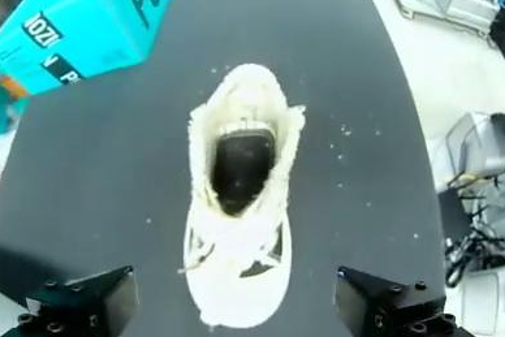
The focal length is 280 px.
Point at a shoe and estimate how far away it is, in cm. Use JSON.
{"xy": [245, 133], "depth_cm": 22.1}
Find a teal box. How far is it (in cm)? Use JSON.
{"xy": [86, 22], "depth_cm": 30.4}
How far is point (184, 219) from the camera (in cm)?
29.0
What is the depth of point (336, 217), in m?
0.26
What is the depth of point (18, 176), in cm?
36.9
